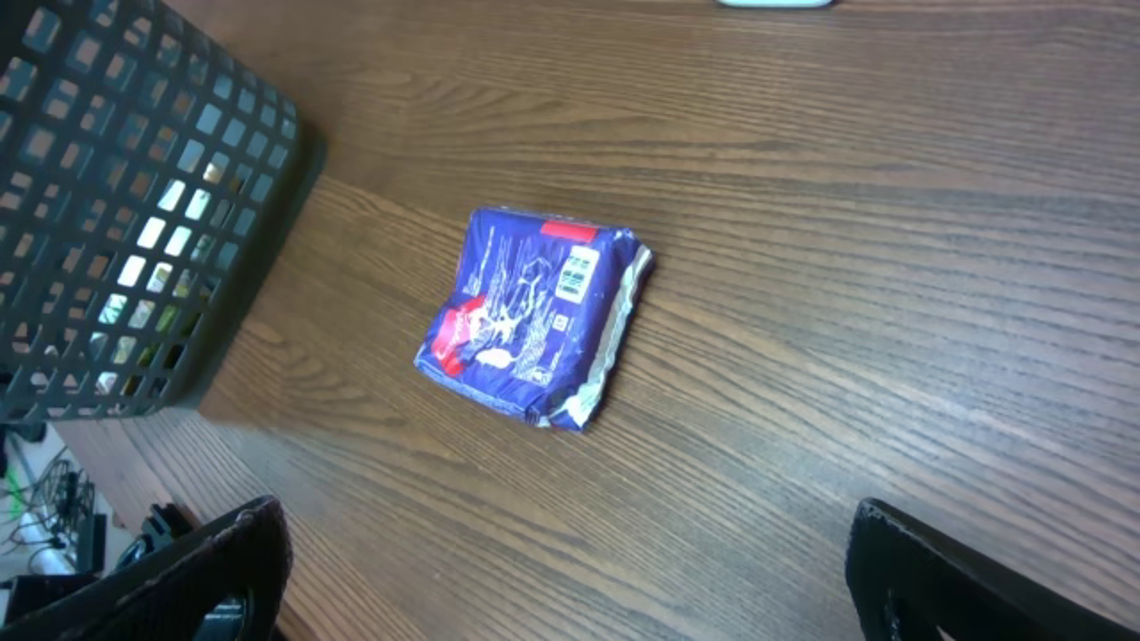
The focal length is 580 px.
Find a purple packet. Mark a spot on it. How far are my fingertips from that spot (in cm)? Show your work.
Where the fingertips would meet: pixel (563, 529), depth ≈ 9.5 cm
Purple packet: pixel (528, 326), depth ≈ 35.5 cm
Forward = object depth − fingertip depth = 35.5 − 9.5 = 26.0 cm
Right of the fingertips ≈ -2.2 cm
Down from the fingertips ≈ -2.9 cm
Straight-line distance = √(forward² + right² + down²) = √(26.0² + (-2.2)² + (-2.9)²) = 26.3 cm
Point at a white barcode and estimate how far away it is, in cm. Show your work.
Position in the image: (576, 275)
Edge pixels: (567, 300), (585, 248)
Apparent size = √((585 − 567)² + (300 − 248)²) = 55 px
Physical size ≈ 3.3 cm
Distance from the camera = focal length × physical size ÷ apparent size = 580 × 3.3 ÷ 55 = 34.8 cm
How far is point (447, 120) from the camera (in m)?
0.521
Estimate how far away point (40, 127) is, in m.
0.399
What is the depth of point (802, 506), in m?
0.314
